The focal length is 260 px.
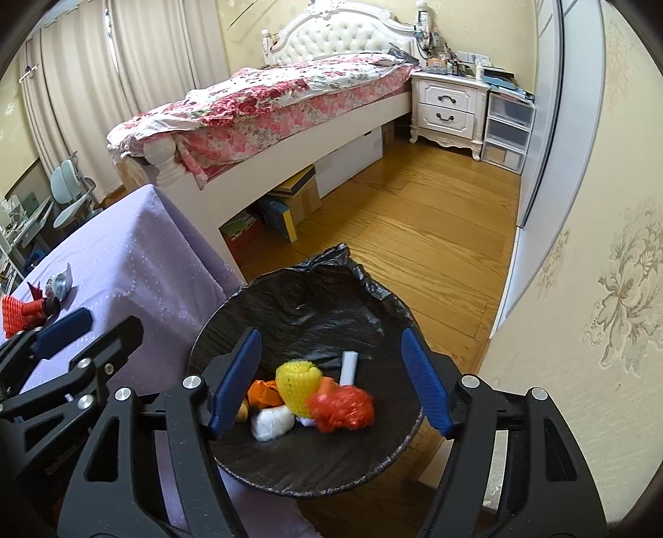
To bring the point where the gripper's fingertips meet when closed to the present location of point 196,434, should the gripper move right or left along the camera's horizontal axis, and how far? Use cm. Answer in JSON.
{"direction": "left", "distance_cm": 3.6}

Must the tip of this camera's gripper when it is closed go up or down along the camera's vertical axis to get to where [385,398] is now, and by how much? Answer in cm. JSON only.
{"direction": "down", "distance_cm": 10.2}

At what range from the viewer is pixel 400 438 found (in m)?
0.181

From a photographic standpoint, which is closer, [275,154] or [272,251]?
[275,154]

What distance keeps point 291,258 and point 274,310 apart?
26.66 inches

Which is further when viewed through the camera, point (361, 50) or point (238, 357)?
point (361, 50)

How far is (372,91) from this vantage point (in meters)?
1.098

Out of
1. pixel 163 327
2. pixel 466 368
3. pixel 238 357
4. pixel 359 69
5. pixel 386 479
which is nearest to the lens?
pixel 238 357

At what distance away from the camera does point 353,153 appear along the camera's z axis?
4.164 feet

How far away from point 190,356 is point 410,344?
265mm

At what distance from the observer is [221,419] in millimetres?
61

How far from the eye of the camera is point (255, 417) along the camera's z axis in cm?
26.7

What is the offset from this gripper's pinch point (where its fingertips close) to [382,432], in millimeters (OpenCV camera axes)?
(47, 125, 79)

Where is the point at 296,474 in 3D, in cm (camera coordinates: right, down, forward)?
(-3.4, 19.4, 17.9)

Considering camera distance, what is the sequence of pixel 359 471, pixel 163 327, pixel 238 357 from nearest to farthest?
pixel 238 357 → pixel 359 471 → pixel 163 327

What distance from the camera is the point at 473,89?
1109 millimetres

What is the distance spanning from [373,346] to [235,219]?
912 mm

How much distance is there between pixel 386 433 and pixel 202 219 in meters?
0.714

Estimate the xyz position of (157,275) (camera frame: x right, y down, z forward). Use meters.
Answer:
(-0.211, 0.010, 0.257)

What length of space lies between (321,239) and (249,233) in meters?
0.313

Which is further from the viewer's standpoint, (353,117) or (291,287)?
(353,117)

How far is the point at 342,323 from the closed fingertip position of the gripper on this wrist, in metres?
0.195

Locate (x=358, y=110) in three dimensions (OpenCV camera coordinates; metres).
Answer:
(0.130, -0.782, 1.098)

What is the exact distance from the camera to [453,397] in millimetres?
66

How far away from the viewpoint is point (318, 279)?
1.059 ft

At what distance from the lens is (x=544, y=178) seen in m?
0.704

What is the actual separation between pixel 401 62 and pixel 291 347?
68.74 inches
